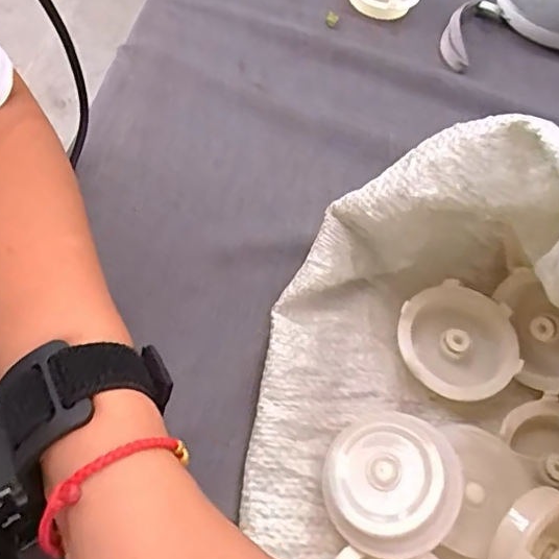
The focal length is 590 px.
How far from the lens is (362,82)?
396mm

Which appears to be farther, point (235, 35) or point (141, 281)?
point (235, 35)

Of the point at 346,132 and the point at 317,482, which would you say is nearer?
the point at 317,482

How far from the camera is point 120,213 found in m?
0.331

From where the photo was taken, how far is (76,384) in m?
0.198

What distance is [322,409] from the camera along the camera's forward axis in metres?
0.286

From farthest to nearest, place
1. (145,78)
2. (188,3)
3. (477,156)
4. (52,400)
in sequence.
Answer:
1. (188,3)
2. (145,78)
3. (477,156)
4. (52,400)

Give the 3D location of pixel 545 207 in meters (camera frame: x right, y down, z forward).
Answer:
(0.102, -0.028, 0.227)

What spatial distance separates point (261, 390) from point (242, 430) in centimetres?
2.0

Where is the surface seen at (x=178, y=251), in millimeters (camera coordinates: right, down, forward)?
(-55, -15, 324)

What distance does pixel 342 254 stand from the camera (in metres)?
0.293

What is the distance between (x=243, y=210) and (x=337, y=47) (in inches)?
6.23

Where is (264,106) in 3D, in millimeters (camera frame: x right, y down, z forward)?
(-10, -111, 371)

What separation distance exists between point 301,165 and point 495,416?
174mm

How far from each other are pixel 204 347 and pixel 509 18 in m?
0.340

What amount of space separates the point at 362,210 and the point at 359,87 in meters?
0.150

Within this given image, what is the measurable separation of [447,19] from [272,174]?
7.89 inches

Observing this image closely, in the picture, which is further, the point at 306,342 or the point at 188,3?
the point at 188,3

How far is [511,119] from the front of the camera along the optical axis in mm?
219

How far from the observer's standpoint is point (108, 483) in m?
0.179

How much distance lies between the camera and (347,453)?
0.272 meters

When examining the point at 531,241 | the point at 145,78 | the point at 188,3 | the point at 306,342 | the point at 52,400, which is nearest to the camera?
the point at 52,400

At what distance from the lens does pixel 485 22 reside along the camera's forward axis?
0.447m
